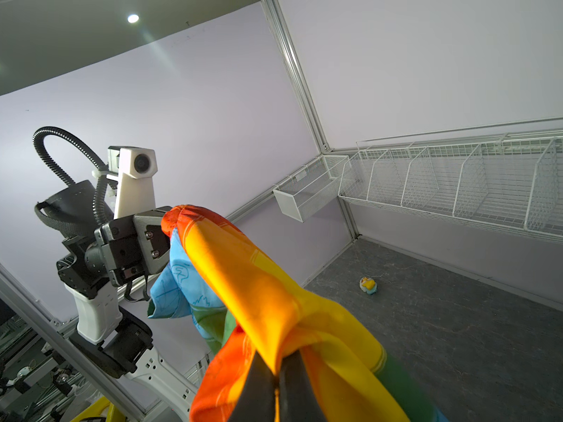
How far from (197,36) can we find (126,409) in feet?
3.578

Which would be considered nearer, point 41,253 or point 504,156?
point 504,156

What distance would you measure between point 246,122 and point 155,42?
332 mm

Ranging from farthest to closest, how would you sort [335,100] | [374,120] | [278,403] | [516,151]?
[335,100], [374,120], [516,151], [278,403]

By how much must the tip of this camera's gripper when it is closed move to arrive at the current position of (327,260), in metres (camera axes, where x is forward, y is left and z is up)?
(0.995, -0.214, -0.162)

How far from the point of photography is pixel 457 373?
54.4cm

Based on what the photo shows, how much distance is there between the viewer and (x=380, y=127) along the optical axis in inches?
28.47

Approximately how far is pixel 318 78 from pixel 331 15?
0.589ft

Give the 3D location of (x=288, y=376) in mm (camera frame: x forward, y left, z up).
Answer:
(68, -2, -43)

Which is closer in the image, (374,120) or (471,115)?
(471,115)

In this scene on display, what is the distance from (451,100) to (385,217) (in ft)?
1.530

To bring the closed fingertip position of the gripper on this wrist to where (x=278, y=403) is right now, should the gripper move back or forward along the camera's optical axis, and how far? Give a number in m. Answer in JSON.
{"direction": "back", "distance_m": 0.033}

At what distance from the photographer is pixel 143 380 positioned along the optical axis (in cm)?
51.7

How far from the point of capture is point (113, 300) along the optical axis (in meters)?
0.470

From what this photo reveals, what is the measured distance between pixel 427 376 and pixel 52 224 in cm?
76.8

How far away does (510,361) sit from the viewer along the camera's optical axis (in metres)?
0.523

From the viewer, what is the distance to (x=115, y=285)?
0.848 ft

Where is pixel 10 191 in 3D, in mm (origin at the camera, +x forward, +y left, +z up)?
(555, 663, 44)

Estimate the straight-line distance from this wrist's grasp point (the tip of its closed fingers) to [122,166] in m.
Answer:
0.266

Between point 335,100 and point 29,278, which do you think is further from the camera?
point 335,100

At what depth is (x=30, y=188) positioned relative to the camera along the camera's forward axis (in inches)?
22.49

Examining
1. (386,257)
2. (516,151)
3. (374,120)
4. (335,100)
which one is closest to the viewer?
(516,151)

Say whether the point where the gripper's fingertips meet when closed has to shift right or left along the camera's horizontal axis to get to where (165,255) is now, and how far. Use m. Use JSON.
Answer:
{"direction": "left", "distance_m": 0.131}

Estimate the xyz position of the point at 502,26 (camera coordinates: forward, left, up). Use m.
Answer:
(0.415, -0.386, 0.303)

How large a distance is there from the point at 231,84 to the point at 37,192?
1.986 feet

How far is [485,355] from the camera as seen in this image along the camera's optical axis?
1.802 feet

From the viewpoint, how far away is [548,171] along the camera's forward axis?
1.561 feet
